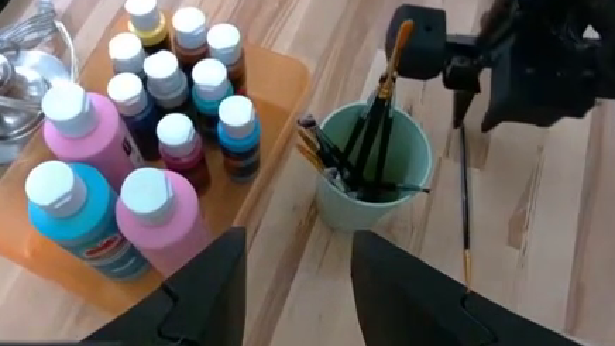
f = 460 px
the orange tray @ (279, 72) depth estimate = 17.0 inches.
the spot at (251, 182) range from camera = 16.9 inches.
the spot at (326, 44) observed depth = 19.9 inches.
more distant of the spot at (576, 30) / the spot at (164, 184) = The spot at (576, 30).
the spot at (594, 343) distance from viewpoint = 15.8 inches.
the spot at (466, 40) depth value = 15.3 inches.
